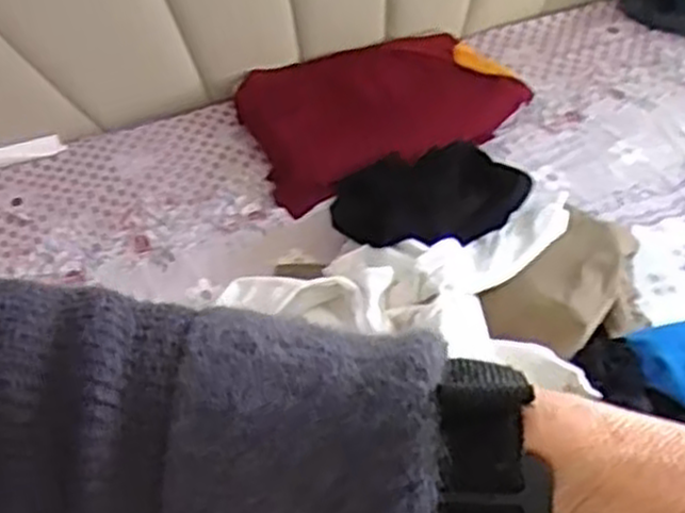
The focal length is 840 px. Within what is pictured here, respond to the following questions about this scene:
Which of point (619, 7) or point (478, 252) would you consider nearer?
point (478, 252)

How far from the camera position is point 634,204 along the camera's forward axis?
1.281 m

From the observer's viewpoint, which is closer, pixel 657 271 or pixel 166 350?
pixel 166 350

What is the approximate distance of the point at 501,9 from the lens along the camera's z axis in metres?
1.593

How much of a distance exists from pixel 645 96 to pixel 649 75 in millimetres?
63

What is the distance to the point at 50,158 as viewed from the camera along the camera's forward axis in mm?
1322

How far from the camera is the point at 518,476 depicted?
0.645 ft

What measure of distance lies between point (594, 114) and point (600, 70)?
0.414 feet

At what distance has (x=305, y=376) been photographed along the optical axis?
200 millimetres

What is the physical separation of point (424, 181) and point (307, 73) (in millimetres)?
357

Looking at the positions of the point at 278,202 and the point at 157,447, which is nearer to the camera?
the point at 157,447

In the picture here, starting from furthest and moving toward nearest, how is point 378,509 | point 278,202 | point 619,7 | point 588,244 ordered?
1. point 619,7
2. point 278,202
3. point 588,244
4. point 378,509

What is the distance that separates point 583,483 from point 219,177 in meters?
1.131

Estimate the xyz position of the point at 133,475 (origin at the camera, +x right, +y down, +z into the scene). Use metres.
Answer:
(-0.050, 0.052, 0.197)

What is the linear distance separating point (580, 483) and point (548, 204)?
3.244 feet

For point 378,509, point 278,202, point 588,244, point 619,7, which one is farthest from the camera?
point 619,7

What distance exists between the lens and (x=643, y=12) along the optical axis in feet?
5.227

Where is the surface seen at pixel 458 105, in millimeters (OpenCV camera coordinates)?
(180, -238, 1331)

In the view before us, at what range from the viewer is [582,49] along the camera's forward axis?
1.546 metres

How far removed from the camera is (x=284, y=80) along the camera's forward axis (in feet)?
4.554

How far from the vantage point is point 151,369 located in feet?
0.651

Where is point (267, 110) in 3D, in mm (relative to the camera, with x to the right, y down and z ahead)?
(-120, -235, 1327)

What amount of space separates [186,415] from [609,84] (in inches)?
55.25
